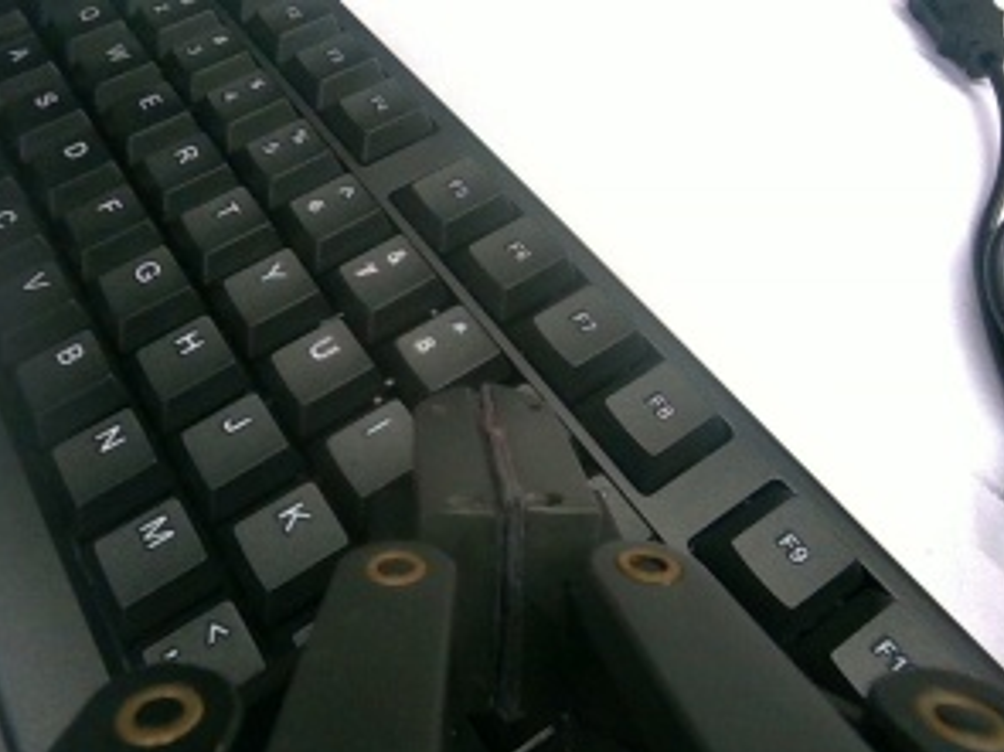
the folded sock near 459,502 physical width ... Not visible.
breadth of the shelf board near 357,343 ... Not found.
